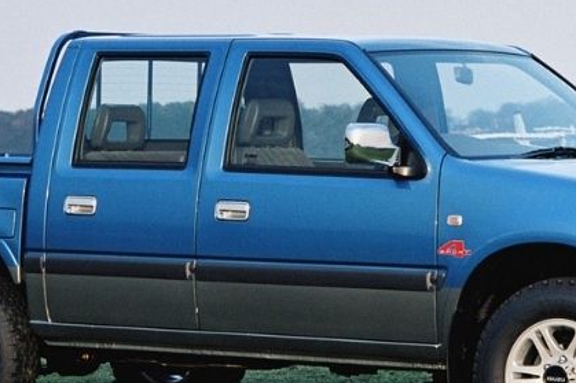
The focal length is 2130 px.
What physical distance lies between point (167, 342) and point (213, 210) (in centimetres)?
70

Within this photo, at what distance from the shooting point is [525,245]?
9150 millimetres

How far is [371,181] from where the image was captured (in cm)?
943

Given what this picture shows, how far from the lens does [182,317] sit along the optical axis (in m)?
9.91

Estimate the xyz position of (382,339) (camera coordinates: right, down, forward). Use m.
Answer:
(0.42, 0.66, 9.41)

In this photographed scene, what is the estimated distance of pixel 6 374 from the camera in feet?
34.1

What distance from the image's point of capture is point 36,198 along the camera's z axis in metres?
10.3

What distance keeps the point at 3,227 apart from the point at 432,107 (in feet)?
7.35

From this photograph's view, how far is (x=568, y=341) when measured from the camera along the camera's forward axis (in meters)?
9.20

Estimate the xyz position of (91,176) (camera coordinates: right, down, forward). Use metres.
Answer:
(-0.94, -0.07, 10.18)

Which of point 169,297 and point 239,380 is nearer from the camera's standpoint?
point 169,297

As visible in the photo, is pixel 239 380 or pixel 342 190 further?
pixel 239 380

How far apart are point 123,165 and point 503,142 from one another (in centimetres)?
184

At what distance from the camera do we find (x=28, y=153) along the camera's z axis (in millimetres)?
10667

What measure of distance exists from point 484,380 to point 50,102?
2.66 metres

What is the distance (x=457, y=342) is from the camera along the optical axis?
9.33 metres

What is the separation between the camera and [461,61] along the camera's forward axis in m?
10.1

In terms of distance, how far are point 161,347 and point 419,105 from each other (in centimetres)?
170

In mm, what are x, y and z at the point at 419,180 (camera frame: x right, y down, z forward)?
(578, -48, 9325)

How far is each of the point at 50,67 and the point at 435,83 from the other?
1970 millimetres
